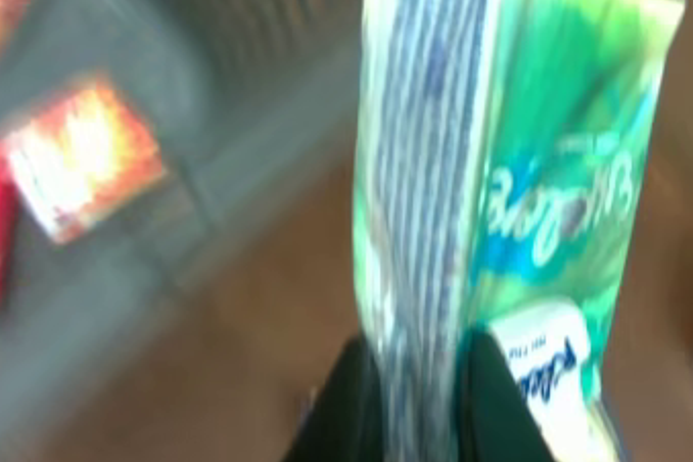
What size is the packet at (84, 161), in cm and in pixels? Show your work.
Physical size: about 6.7 cm
Edge pixels: (47, 107), (116, 208)
Size in pixels = sqrt((116 - 47)^2 + (208 - 107)^2) = 122 px
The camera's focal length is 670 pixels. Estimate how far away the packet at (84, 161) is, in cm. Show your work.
Depth = focal length * physical size / size in pixels = 670 * 6.7 / 122 = 36.8 cm
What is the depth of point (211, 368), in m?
0.43
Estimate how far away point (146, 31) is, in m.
0.42
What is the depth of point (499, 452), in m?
0.06
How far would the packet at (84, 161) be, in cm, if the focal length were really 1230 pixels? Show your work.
Depth = focal length * physical size / size in pixels = 1230 * 6.7 / 122 = 67.5 cm
